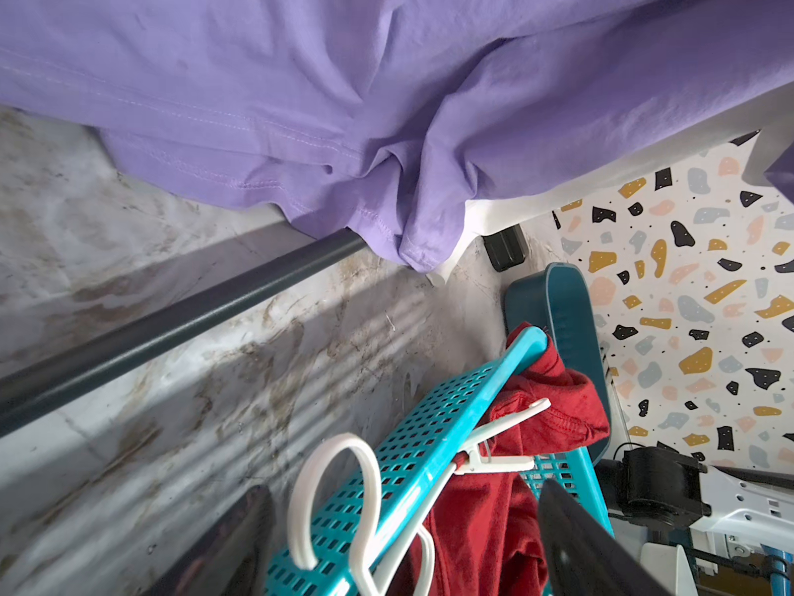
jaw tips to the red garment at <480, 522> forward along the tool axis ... 76 millimeters
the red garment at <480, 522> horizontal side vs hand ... Right
